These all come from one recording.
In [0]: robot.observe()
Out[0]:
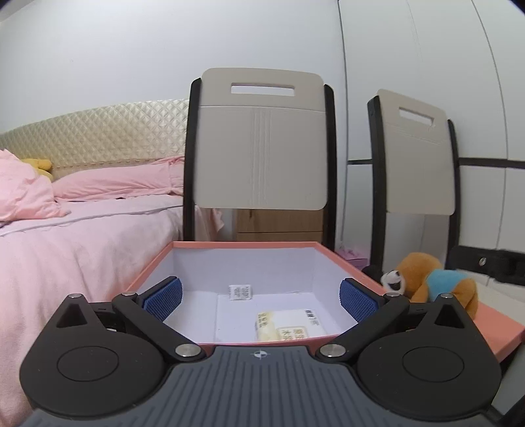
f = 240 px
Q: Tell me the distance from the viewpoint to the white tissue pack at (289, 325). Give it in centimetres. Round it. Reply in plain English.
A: Maybe 28 cm.
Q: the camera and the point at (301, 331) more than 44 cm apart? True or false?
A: false
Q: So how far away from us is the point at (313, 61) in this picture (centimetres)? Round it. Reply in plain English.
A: The point at (313, 61) sits about 128 cm away.
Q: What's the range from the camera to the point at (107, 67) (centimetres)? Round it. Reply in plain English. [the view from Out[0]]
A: Close to 109 cm.
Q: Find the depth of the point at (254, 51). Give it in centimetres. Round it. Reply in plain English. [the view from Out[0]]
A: 122 cm from the camera.
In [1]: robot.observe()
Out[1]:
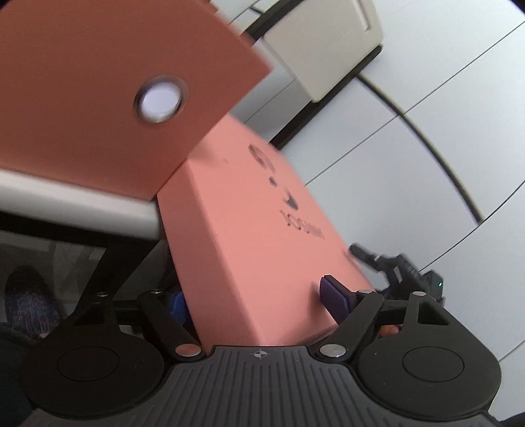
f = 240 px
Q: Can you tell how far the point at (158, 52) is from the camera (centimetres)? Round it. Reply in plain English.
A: About 7 cm from the camera.
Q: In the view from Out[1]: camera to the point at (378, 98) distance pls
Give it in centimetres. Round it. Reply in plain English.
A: 57 cm.
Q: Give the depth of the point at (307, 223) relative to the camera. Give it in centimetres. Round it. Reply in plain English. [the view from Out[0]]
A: Close to 100 cm.
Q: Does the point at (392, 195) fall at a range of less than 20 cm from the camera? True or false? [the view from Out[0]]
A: false
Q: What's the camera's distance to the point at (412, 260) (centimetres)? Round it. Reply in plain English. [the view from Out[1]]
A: Roughly 50 cm from the viewpoint.
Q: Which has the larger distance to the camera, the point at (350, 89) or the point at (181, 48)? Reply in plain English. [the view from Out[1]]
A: The point at (350, 89) lies farther out.
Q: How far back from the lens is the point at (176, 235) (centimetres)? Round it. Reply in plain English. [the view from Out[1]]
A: I'd estimate 13 cm.
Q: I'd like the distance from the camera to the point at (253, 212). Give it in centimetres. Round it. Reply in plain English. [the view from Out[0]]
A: Approximately 94 cm.
